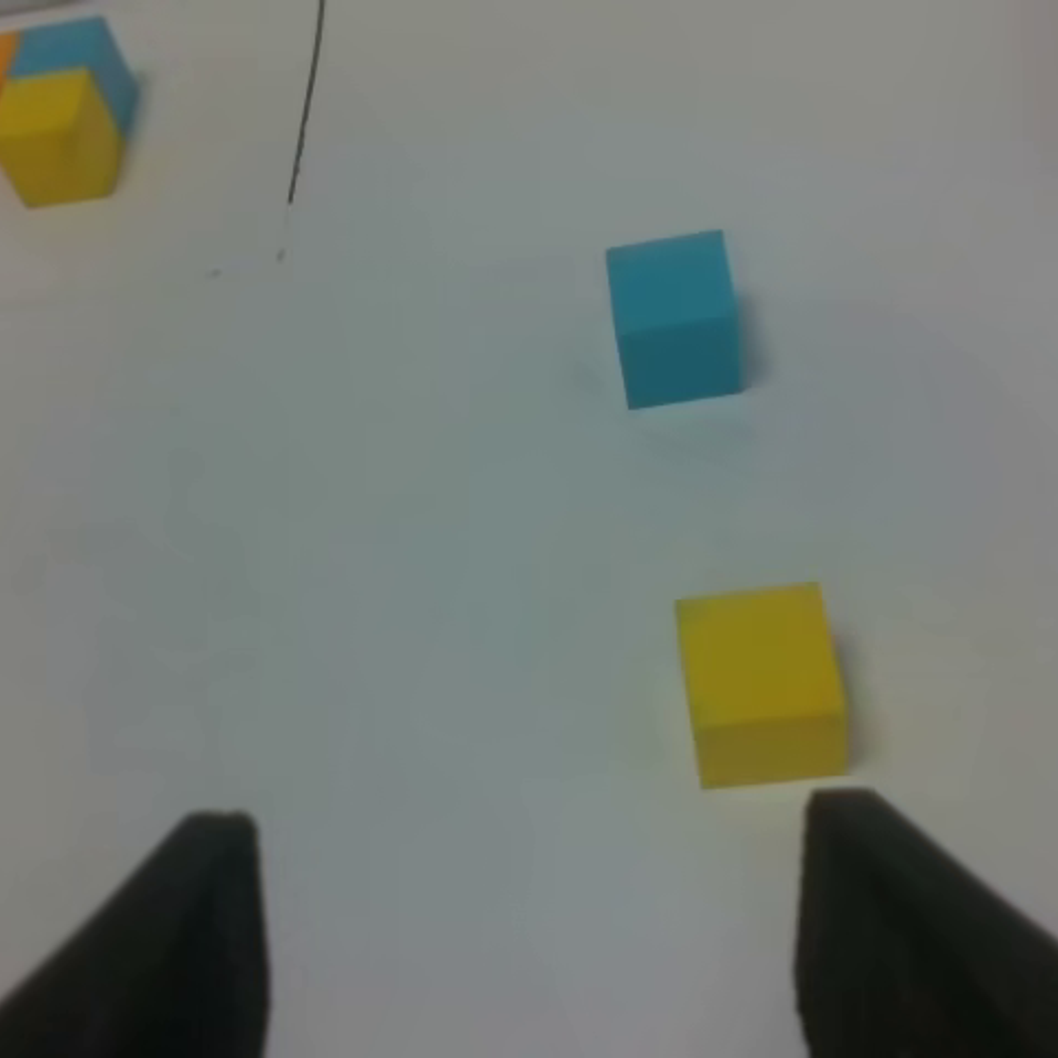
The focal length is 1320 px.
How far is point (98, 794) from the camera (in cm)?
40.9
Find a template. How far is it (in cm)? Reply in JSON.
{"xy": [38, 109], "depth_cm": 55.4}
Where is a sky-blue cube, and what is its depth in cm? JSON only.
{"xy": [673, 318], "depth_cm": 43.1}
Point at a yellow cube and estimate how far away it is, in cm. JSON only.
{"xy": [761, 684], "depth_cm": 35.5}
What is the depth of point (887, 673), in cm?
38.1
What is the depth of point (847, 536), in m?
0.411
